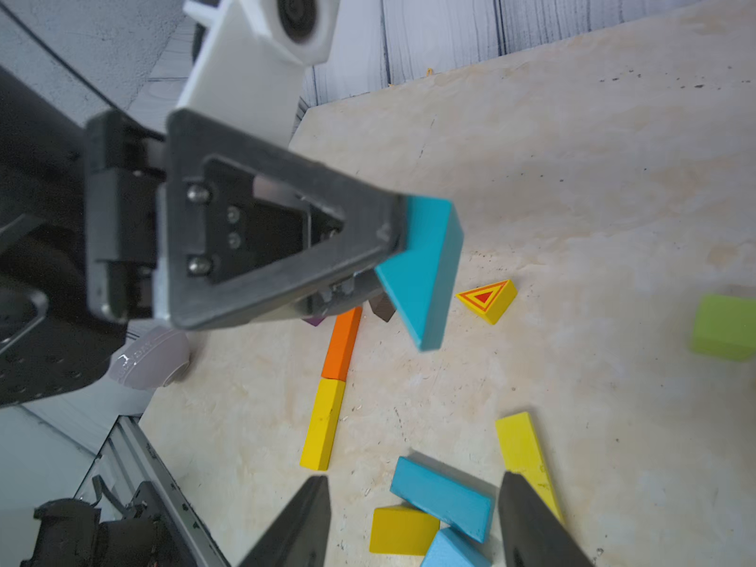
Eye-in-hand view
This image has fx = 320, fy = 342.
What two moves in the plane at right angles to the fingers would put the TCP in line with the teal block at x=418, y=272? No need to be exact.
left by 0.00 m, then up by 0.05 m
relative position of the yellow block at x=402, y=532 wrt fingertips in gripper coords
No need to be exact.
left by 0.01 m, then down by 0.18 m, then forward by 0.09 m
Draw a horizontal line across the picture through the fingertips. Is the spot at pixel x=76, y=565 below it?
yes
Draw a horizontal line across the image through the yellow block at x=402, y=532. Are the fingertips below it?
no
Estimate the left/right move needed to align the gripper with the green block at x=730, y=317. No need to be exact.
right by 0.19 m
